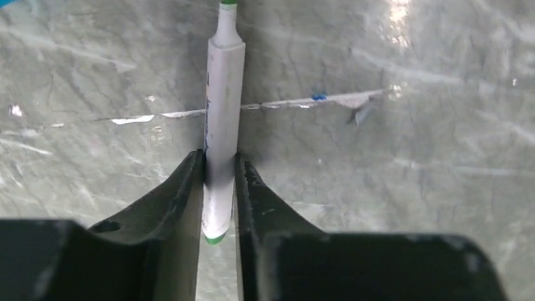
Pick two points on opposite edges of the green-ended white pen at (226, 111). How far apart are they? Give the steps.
True size ≈ 1.2 cm
Opposite edges: (206, 111), (239, 112)
Apparent size = √((239 − 206)² + (112 − 111)²) = 33 px
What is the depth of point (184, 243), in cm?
9.4
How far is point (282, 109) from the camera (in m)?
0.14
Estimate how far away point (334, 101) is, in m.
0.13
